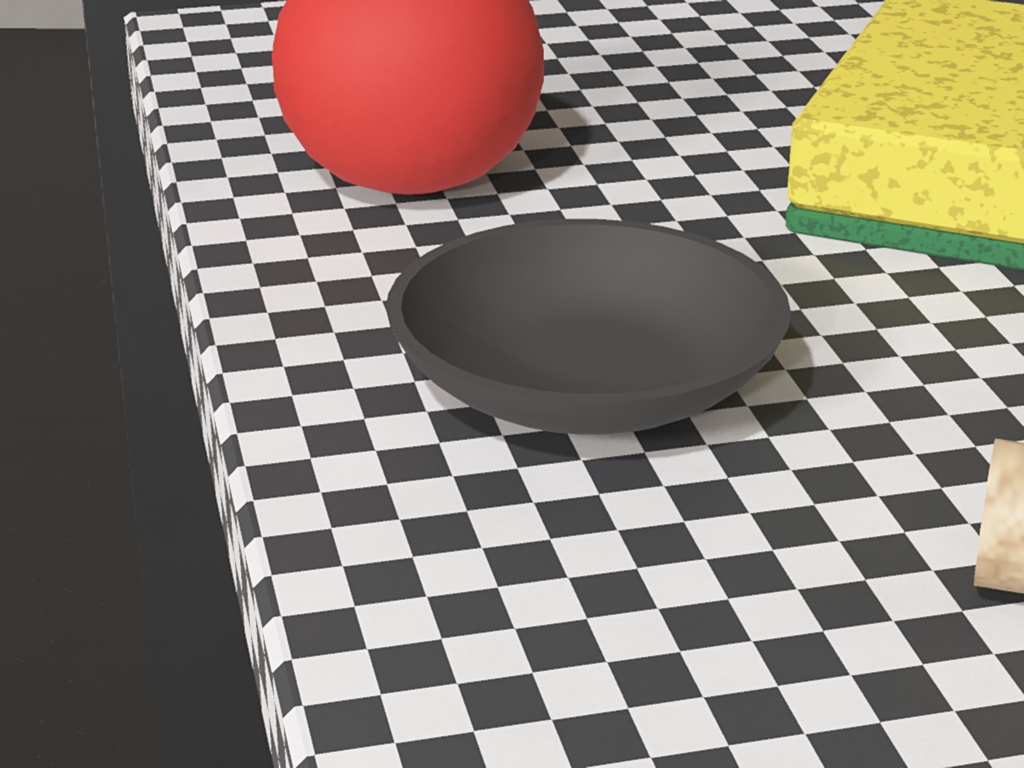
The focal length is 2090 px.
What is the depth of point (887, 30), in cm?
51.6
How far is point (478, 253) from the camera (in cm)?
43.3
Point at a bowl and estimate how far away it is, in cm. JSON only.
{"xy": [588, 322], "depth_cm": 43.0}
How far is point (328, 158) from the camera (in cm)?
48.0
